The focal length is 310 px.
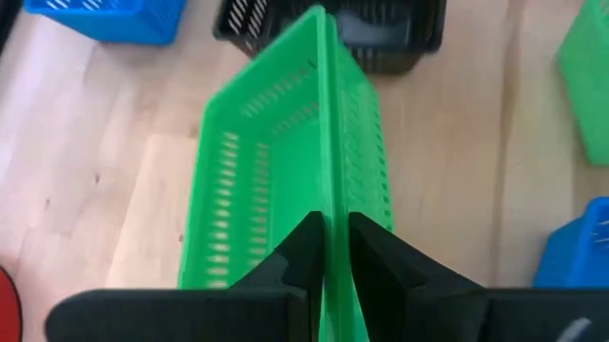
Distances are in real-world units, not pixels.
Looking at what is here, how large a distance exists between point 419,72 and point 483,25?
0.215 ft

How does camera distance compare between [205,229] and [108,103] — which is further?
[108,103]

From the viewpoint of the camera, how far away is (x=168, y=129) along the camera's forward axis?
265 mm

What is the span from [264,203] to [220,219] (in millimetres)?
31

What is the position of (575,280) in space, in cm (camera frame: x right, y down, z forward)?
(12.7, 5.1, 14.5)

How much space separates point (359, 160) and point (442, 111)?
0.408ft

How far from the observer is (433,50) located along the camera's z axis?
0.192 meters

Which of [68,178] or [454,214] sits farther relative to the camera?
[68,178]

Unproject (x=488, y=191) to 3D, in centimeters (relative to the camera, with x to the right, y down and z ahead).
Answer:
(12.6, 1.2, 21.3)

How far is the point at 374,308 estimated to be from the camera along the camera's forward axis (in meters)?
0.076

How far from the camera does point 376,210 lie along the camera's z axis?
0.149m

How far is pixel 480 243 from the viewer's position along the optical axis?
0.206 meters

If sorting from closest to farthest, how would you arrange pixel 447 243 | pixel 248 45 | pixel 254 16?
pixel 447 243 → pixel 248 45 → pixel 254 16

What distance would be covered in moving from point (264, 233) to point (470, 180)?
14.8 cm

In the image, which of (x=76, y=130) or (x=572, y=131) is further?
(x=76, y=130)

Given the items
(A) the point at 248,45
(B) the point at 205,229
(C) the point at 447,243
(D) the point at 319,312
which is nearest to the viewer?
(D) the point at 319,312

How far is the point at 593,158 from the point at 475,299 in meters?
0.230

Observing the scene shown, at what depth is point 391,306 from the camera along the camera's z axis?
6.5 cm

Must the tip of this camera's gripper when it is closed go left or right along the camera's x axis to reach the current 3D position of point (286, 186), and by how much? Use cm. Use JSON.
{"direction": "left", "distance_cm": 2.3}

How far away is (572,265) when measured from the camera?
5.79 inches

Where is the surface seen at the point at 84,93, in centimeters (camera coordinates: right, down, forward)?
(-21.1, -7.6, 28.9)

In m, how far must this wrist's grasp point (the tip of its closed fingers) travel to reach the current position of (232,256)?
0.097

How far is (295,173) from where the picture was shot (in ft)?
0.635

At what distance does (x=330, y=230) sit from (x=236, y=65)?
0.715ft

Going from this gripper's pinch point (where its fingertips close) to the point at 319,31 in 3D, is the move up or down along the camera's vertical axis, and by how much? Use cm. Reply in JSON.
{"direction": "up", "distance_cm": 8.2}

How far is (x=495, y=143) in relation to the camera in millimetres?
220

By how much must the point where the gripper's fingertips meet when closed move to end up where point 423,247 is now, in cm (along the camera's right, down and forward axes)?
(7.0, 3.1, 10.1)
